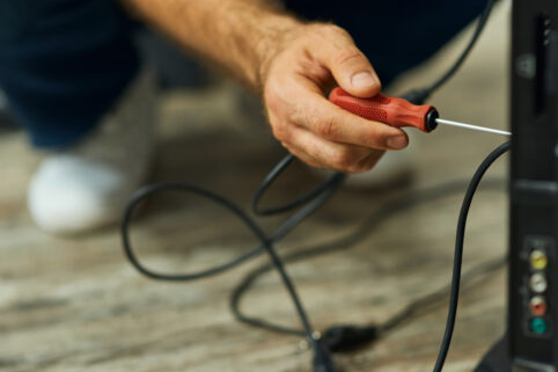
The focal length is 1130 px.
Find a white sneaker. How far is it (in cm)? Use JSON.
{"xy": [97, 167], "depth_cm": 112.0}
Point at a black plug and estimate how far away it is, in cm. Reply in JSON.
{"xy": [347, 337], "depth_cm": 83.2}
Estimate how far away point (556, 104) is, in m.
0.58
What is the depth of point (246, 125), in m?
1.43
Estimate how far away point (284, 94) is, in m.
0.74
